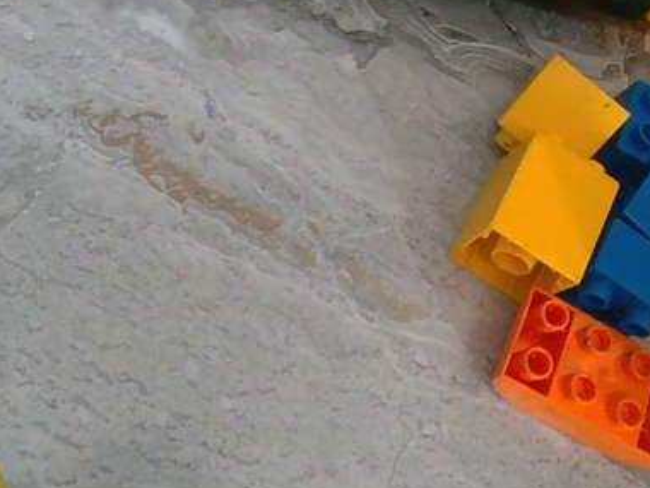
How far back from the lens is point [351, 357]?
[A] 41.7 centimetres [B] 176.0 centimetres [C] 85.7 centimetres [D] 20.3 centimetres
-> D
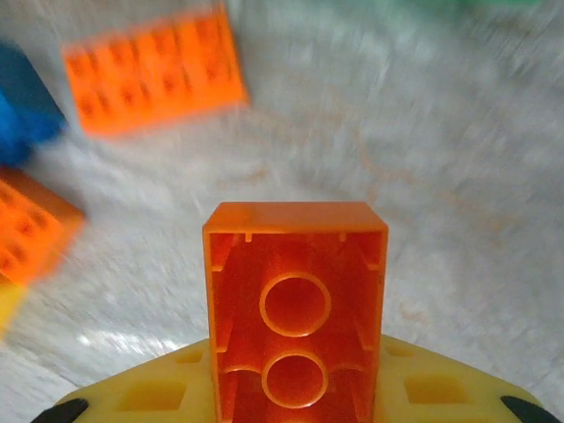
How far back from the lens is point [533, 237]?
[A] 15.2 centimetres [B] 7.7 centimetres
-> A
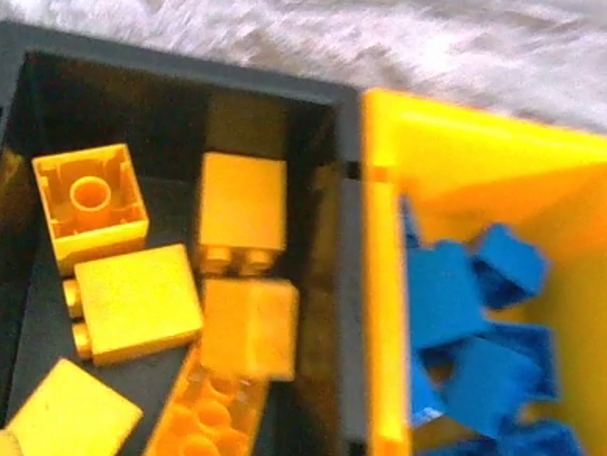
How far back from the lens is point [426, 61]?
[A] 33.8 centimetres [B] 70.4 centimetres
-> A
